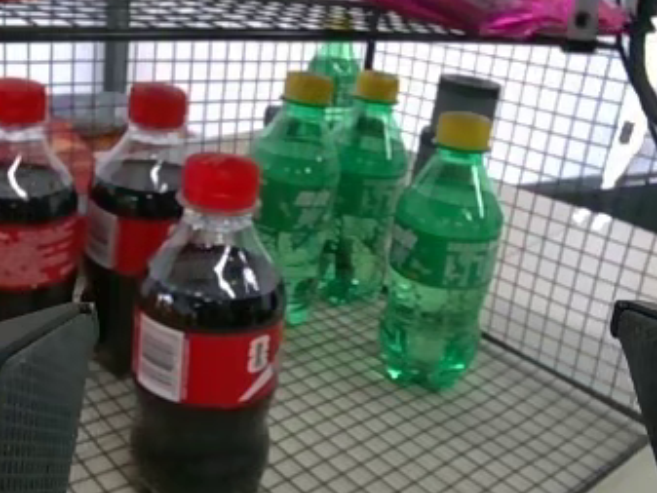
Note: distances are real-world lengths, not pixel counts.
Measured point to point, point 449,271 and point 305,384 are 10.4cm apart.
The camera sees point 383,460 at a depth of 38.4cm.
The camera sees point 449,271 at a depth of 41.4cm.
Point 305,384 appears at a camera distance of 43.6cm.
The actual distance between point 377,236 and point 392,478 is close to 18.5cm.
